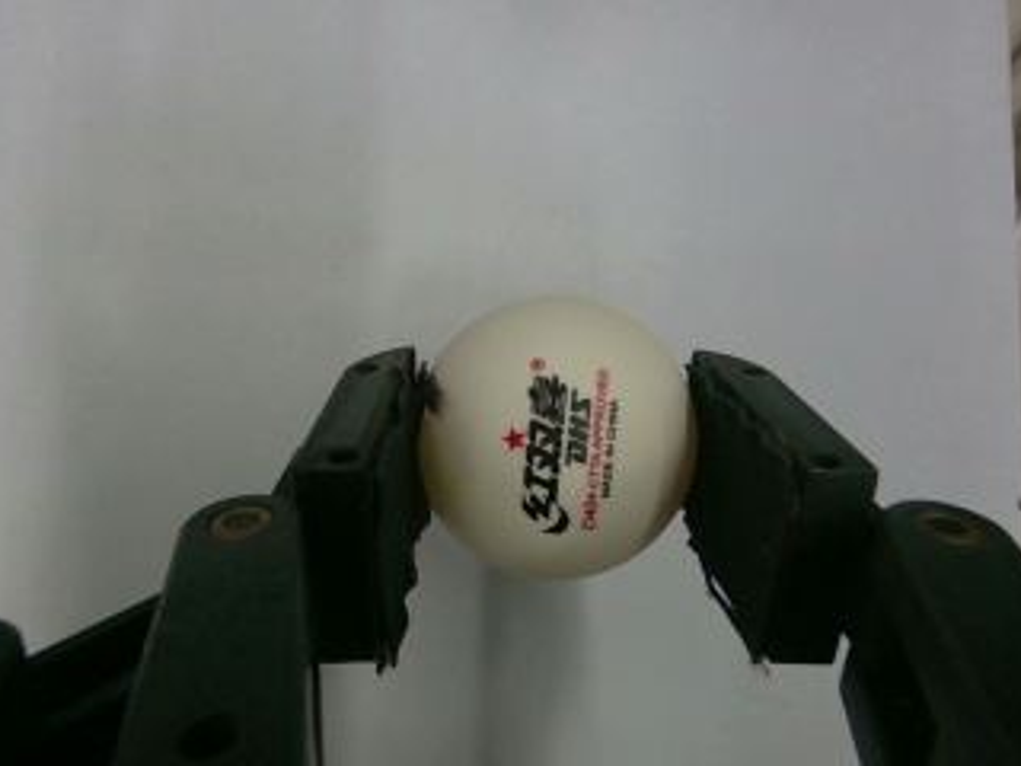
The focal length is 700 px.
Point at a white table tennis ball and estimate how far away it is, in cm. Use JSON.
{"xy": [556, 442], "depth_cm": 7.6}
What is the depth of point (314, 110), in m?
0.149
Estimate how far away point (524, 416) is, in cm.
7.6
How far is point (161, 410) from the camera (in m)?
0.142
